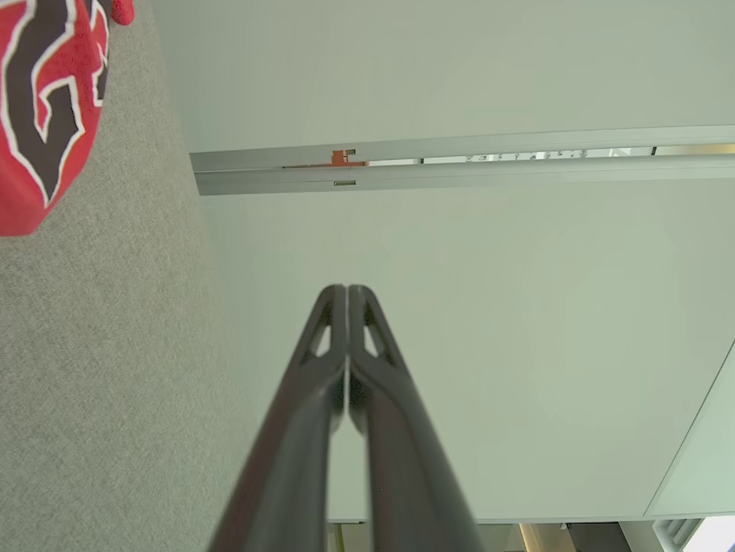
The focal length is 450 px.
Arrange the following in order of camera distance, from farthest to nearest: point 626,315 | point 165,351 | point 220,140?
point 626,315
point 220,140
point 165,351

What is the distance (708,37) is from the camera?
1.964 ft

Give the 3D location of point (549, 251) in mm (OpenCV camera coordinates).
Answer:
(305, -41, 773)

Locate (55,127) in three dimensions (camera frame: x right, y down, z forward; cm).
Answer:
(-10.9, -5.2, 14.4)

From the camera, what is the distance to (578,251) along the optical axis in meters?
0.77

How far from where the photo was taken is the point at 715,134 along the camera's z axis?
668 millimetres

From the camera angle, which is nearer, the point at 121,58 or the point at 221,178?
the point at 121,58

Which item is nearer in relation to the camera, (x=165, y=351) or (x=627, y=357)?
(x=165, y=351)

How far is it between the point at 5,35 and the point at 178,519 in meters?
0.31

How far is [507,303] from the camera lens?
2.720 ft

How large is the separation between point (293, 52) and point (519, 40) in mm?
305

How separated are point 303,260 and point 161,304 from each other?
49.1 centimetres

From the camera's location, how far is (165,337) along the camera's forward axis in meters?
0.30

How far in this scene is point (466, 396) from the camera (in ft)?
3.12

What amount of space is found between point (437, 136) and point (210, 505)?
21.98 inches

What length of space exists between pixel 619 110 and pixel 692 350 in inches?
20.89

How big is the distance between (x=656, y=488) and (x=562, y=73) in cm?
105.8

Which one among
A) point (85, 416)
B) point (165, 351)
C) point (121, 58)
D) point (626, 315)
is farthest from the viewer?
point (626, 315)

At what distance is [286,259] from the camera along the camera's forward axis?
0.78 metres

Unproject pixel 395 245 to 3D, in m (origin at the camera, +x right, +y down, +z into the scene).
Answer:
(0.048, -0.053, 0.765)

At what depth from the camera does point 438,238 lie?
2.493ft

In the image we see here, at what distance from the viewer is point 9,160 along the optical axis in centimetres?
11.4

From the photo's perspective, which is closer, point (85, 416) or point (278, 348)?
point (85, 416)
